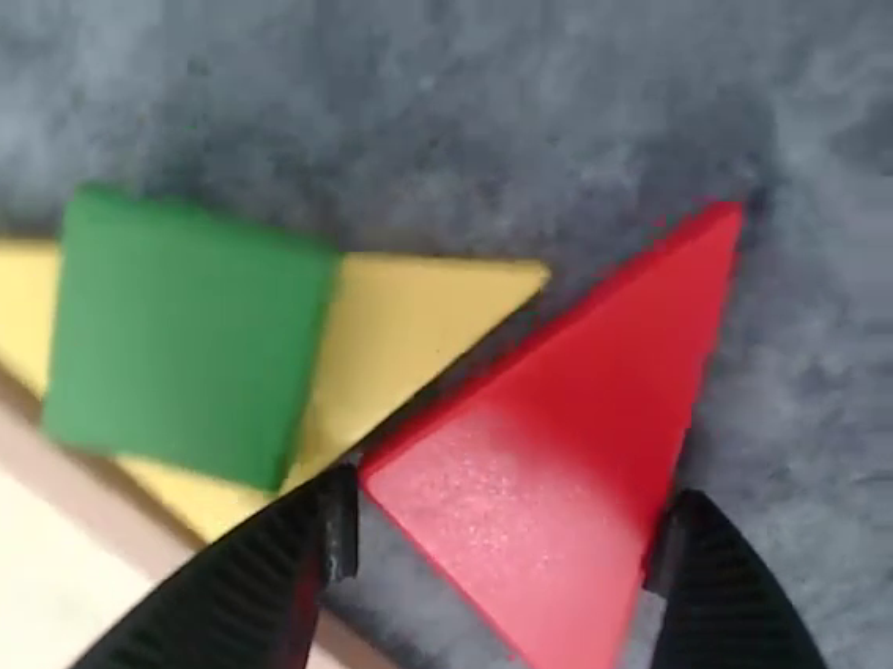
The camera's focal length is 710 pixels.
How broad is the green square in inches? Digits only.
1.4

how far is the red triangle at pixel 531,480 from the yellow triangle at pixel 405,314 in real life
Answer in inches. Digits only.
1.3

